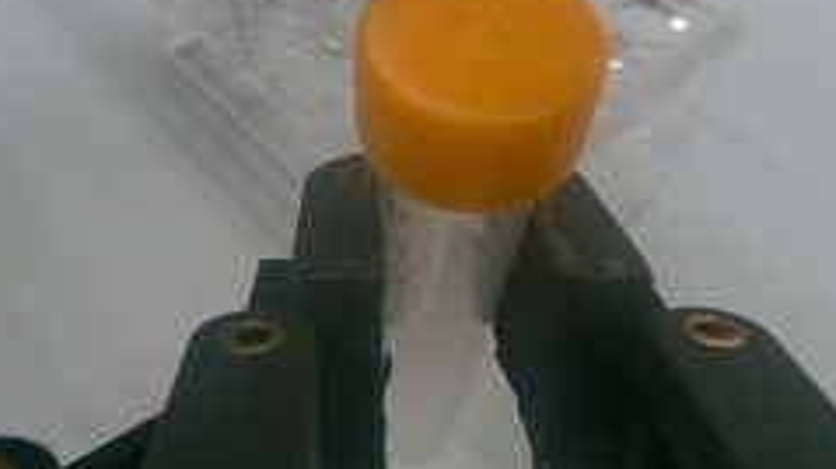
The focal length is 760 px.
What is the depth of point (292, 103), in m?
0.220
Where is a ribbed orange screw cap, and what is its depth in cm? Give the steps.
Pixel: (480, 43)
Edges: (358, 82), (599, 82)
Size in pixels = 599 - 358 = 241 px
Physical size ≈ 2.0 cm
Depth = focal length × physical size / size in pixels = 760 × 2.0 / 241 = 6.3 cm
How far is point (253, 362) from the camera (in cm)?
6.9
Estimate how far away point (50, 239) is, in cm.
22.5
